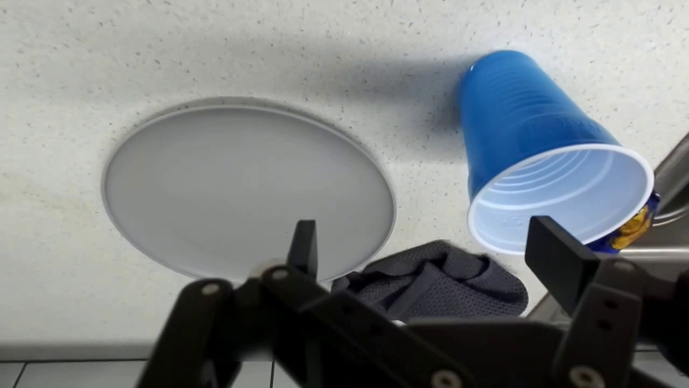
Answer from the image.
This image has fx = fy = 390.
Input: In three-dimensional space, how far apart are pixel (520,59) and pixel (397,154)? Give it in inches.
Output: 4.6 inches.
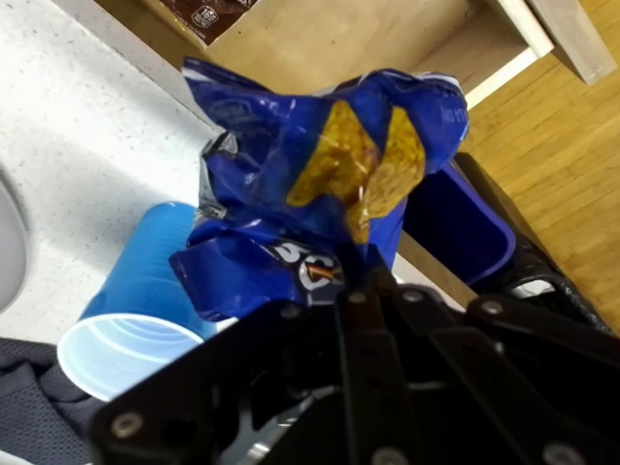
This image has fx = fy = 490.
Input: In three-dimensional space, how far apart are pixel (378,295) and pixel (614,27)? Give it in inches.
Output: 48.1 inches.
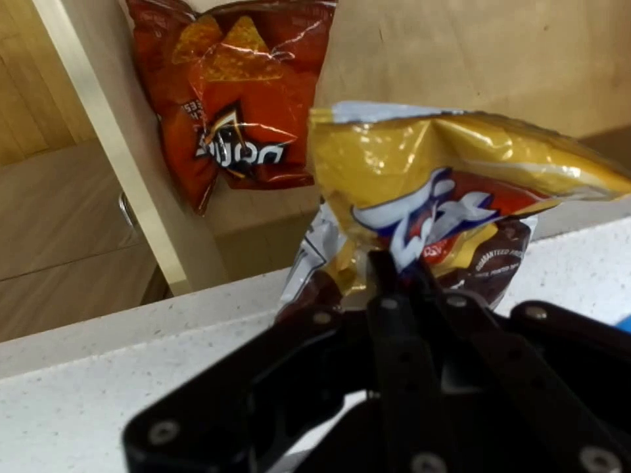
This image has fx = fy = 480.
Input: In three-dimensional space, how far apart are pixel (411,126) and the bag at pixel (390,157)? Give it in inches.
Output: 0.4 inches.
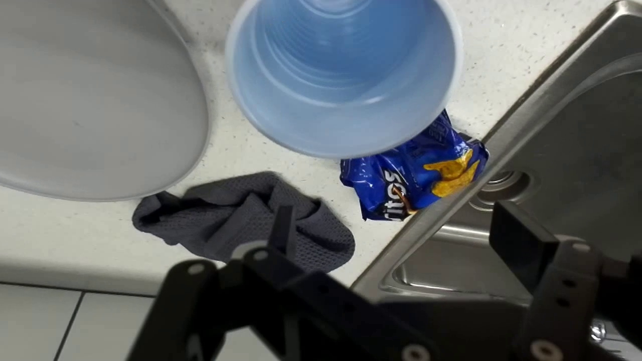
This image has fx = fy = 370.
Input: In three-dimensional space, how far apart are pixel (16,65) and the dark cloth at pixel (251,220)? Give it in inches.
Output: 8.6 inches.
